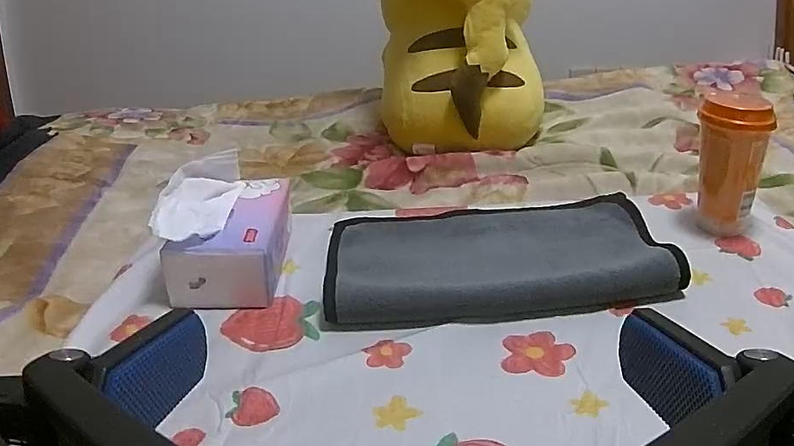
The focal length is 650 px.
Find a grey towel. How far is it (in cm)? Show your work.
Pixel: (519, 263)
Endpoints: (325, 279), (677, 247)
Size in the image = √((677 - 325)² + (279 - 247)²) = 353 px
Actual size ≈ 30.0 cm
Depth = focal length · actual size / size in the image = 650 · 30.0 / 353 = 55.2 cm
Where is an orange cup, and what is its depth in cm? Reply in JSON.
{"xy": [735, 123], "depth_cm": 56.1}
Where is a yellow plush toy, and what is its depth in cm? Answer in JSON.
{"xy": [461, 80], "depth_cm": 84.5}
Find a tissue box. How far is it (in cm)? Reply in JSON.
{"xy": [231, 267], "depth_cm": 50.2}
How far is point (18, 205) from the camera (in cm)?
68.6
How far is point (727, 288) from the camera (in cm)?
51.5
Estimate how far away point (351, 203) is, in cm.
77.5
